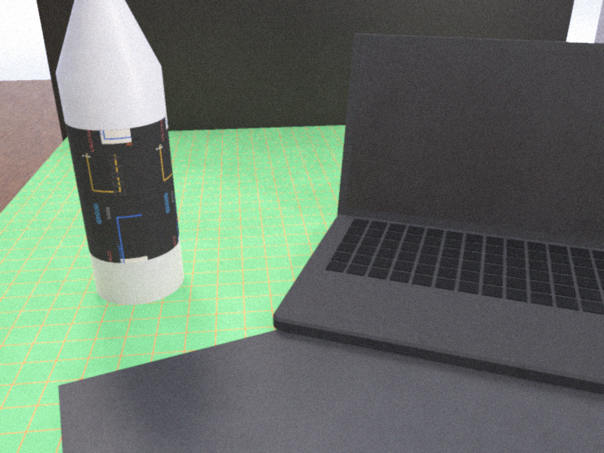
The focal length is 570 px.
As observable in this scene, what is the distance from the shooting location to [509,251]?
530 millimetres

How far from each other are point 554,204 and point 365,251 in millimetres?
188

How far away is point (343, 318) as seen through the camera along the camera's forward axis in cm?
43.5

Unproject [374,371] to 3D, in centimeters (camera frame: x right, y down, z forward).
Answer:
(5.1, 10.1, 39.9)

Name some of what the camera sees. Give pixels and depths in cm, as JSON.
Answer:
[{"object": "laptop", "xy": [467, 209], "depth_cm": 56.7}]

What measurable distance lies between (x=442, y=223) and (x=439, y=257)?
65mm

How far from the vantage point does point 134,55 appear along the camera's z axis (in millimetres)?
406

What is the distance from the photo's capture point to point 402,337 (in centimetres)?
41.4

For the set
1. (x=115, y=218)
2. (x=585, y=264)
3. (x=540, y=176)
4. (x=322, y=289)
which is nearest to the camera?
(x=115, y=218)

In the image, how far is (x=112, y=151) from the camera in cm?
41.8

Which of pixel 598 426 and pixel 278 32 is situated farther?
pixel 278 32

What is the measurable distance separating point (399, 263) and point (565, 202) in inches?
6.86

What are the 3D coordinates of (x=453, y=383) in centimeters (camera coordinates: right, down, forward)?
(10.3, 10.7, 38.8)

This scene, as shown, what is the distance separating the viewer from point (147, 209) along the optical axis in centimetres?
44.7

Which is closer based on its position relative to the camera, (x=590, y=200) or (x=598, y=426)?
(x=598, y=426)

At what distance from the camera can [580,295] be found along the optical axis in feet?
1.518

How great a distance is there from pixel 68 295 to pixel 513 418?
1.193 feet

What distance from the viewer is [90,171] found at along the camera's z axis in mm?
427
